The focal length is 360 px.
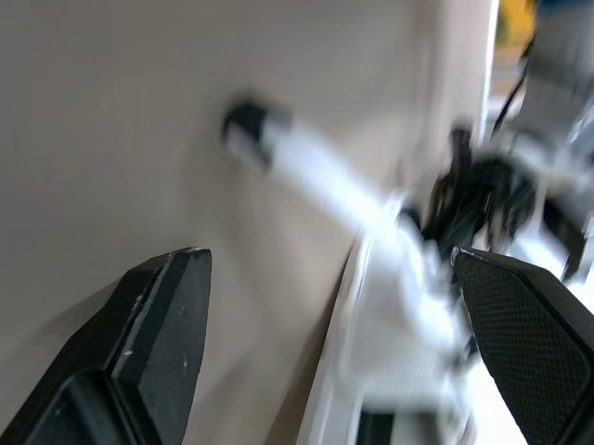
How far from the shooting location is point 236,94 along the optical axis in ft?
0.32

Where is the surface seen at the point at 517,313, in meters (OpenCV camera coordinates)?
(0.045, 0.018, 0.074)

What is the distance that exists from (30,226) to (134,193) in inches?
0.81

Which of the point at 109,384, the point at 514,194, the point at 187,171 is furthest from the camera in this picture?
the point at 514,194

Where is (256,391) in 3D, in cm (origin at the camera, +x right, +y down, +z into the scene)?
(-1.5, 5.9, 13.0)

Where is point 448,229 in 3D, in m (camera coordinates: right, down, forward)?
(0.102, 0.003, 0.245)

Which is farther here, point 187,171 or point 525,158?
point 525,158

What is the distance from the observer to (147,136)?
8.0cm

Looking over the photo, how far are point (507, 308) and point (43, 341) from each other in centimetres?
9.5

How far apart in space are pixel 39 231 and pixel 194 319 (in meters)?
0.04

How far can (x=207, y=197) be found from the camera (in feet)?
0.32

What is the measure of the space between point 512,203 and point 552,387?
0.665 ft

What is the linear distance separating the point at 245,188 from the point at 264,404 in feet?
0.27

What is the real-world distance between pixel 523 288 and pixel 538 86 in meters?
0.26

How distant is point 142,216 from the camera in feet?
0.27

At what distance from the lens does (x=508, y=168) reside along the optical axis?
0.24m

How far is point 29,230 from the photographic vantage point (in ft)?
0.21

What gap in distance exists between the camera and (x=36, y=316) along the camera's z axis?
6.9 centimetres

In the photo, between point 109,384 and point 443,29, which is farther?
point 443,29

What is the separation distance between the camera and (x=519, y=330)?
73mm

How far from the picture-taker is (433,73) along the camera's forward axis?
270mm

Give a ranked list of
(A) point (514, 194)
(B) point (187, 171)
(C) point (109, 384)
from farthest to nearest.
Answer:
(A) point (514, 194), (B) point (187, 171), (C) point (109, 384)

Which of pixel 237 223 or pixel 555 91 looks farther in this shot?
pixel 555 91
